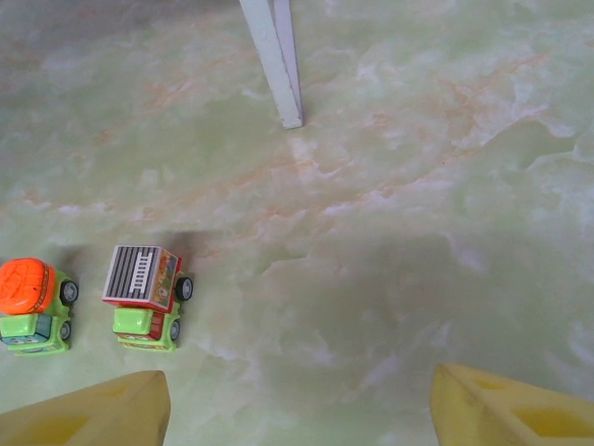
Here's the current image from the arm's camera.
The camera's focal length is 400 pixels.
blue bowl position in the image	Blue bowl not visible
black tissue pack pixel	Can't see any black tissue pack
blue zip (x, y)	Not in frame
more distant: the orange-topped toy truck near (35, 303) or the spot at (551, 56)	spot at (551, 56)
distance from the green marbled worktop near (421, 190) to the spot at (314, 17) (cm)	16
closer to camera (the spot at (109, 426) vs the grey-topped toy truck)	spot at (109, 426)
